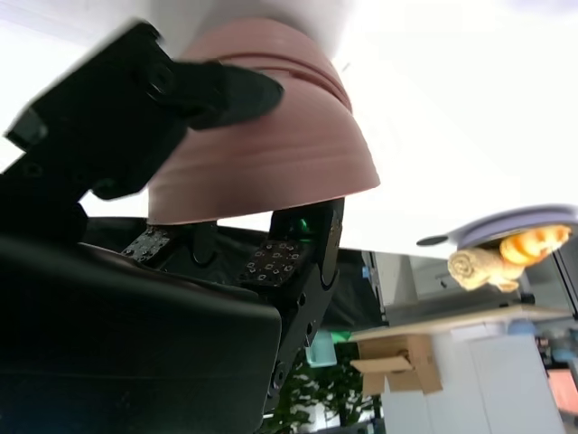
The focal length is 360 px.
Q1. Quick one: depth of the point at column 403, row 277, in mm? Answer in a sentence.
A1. The z-distance from the camera to the point at column 403, row 277 is 2034 mm.

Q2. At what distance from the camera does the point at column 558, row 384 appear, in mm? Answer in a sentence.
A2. The estimated depth of the point at column 558, row 384 from the camera is 2096 mm.

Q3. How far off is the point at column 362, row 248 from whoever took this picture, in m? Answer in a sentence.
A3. Along the camera's viewing axis, the point at column 362, row 248 is 0.693 m out.

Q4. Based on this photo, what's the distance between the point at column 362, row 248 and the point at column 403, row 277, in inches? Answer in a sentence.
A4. The direct distance between the point at column 362, row 248 and the point at column 403, row 277 works out to 57.4 in.

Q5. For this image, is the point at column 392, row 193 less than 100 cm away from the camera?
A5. Yep

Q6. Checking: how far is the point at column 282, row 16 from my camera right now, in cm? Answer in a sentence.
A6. Along the camera's viewing axis, the point at column 282, row 16 is 21.8 cm out.

